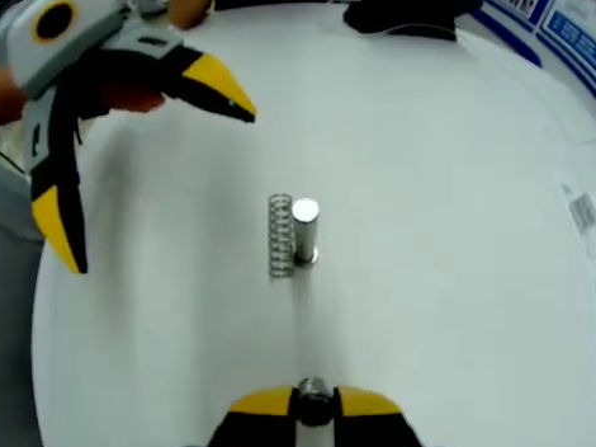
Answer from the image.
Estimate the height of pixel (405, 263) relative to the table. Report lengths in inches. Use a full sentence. Relative to the table, the height of pixel (405, 263) is 0.0 inches.
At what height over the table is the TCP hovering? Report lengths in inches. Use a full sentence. The tool tip's height over the table is 0.7 inches.
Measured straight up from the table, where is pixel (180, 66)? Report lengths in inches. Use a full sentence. Relative to the table, the height of pixel (180, 66) is 3.7 inches.
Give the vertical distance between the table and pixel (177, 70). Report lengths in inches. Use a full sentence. Pixel (177, 70) is 3.7 inches above the table.
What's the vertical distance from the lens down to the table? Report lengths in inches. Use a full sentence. The lens's height over the table is 6.2 inches.
